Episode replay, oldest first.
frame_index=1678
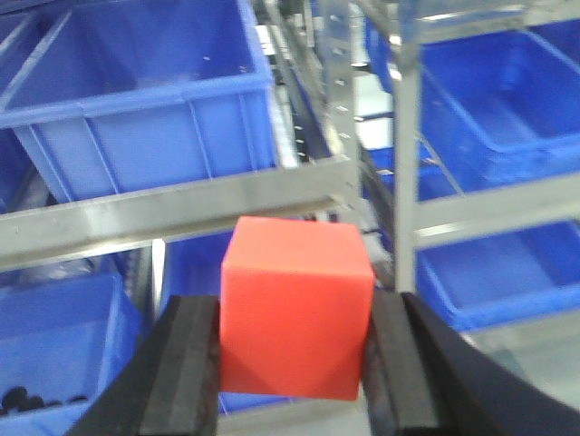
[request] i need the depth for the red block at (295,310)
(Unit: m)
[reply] 0.101 m
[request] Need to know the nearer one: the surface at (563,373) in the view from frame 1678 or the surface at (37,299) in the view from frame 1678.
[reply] the surface at (37,299) in the view from frame 1678
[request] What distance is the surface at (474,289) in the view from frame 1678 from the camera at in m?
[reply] 1.093 m
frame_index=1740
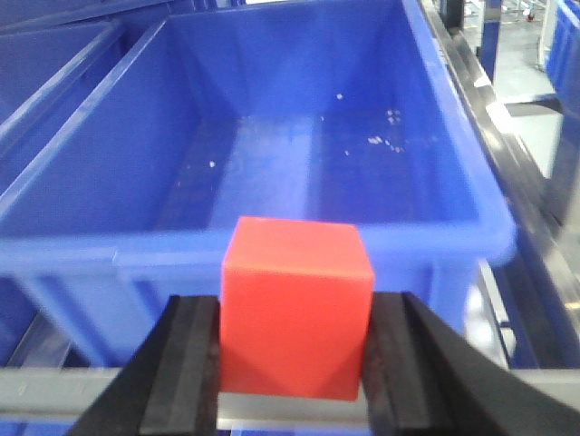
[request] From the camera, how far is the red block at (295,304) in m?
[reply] 0.100 m
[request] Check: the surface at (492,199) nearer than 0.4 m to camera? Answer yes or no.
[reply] yes
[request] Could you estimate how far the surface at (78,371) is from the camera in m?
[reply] 0.390 m
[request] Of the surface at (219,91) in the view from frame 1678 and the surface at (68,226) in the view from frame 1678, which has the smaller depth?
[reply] the surface at (219,91) in the view from frame 1678
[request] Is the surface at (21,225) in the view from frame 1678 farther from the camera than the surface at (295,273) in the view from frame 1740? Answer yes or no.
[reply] yes
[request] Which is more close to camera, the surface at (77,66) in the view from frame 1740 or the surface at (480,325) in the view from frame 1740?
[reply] the surface at (480,325) in the view from frame 1740
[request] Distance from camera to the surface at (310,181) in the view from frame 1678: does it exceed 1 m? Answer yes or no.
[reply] no
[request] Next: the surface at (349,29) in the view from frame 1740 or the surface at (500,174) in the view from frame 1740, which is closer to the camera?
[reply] the surface at (500,174) in the view from frame 1740
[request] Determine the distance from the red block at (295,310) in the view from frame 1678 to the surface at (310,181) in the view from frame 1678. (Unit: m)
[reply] 0.580 m
